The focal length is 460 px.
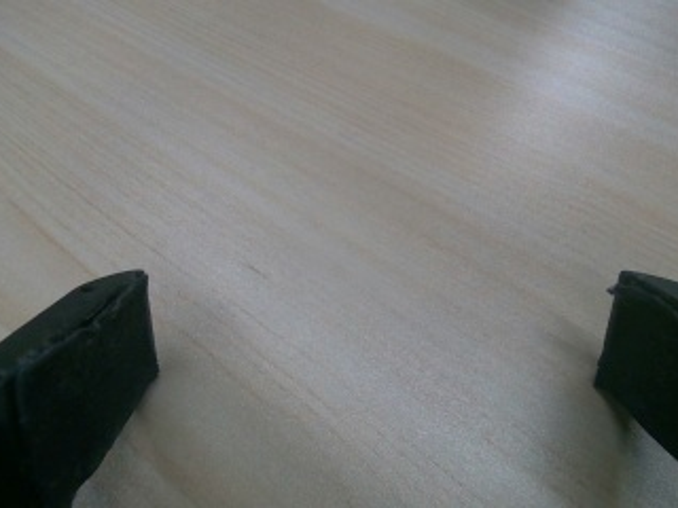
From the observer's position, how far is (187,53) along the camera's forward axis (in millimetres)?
150

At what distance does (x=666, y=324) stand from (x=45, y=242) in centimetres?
13.1

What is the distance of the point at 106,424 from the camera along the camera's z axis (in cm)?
7.0

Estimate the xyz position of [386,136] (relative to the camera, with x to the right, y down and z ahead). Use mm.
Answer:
(14, -34, 132)

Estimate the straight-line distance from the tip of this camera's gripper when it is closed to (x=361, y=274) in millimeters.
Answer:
3

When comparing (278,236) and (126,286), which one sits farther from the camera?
(278,236)

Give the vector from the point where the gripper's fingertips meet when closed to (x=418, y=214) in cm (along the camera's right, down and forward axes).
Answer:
(1.3, -1.7, 0.7)

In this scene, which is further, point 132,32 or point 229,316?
point 132,32

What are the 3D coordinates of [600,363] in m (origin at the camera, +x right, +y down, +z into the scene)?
(0.055, 0.023, 0.097)

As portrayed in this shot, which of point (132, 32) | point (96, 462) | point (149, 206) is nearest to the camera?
point (96, 462)

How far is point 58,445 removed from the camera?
60 mm

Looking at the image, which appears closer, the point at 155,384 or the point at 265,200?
the point at 155,384

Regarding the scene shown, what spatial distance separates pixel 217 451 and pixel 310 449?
0.061 feet

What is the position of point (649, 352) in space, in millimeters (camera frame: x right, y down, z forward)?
(49, 15, 73)

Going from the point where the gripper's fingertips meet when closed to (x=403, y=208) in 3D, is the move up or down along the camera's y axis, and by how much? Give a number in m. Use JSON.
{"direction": "up", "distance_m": 0.018}

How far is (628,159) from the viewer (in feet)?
0.424

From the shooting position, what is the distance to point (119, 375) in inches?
2.84

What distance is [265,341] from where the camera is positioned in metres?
0.102

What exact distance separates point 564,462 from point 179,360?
8.2 centimetres

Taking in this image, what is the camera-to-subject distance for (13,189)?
0.122m

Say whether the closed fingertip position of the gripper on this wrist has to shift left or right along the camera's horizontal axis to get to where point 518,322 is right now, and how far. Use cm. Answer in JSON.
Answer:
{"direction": "right", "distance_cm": 3.4}

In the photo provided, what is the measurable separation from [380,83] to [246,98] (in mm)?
41

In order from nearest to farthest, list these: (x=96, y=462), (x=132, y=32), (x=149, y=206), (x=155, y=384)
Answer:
1. (x=96, y=462)
2. (x=155, y=384)
3. (x=149, y=206)
4. (x=132, y=32)

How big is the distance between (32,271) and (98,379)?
2.34 inches

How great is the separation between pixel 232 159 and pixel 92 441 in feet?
0.267

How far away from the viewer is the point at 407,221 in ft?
0.389

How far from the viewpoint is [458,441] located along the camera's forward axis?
3.65 inches
